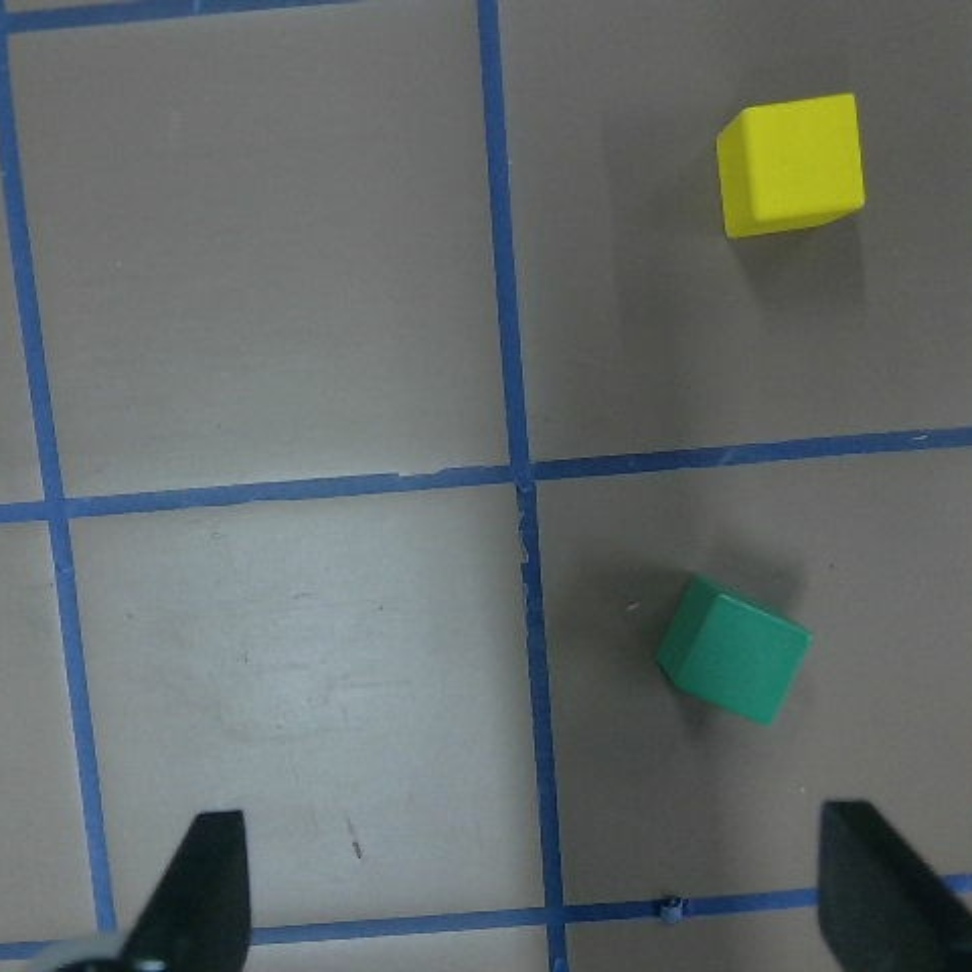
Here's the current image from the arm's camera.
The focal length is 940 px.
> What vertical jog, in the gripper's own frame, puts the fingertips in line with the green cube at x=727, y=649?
0.048 m down
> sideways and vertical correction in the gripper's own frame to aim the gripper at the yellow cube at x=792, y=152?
0.136 m to the right, 0.176 m up
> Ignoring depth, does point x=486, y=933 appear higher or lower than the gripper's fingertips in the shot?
lower
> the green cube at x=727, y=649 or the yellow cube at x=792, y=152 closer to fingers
the green cube
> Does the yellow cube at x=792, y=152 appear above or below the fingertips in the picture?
above
